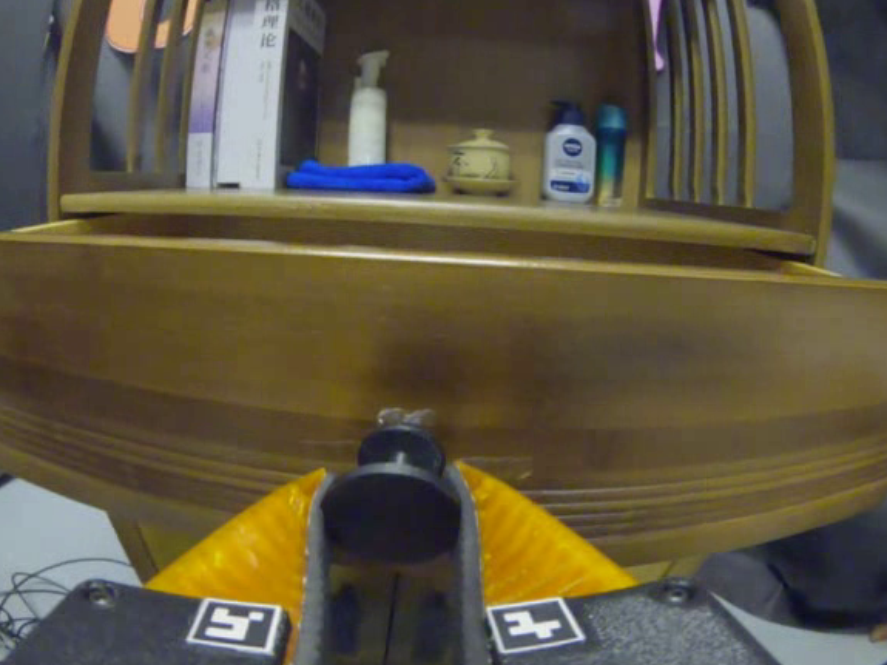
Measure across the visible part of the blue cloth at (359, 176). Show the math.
True size ≈ 14.0 cm
Opposite edges: (289, 174), (432, 179)
Size in the image = √((432 − 289)² + (179 − 174)²) = 143 px
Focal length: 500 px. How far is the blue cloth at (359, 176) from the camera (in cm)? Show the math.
Depth = focal length × true size ÷ size in the image = 500 × 14.0 ÷ 143 = 49.0 cm
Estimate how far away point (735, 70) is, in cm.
33.0
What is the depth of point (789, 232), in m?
0.275
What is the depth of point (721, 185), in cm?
37.4
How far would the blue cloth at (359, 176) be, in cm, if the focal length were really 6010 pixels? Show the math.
Depth = focal length × true size ÷ size in the image = 6010 × 14.0 ÷ 143 = 588.4 cm
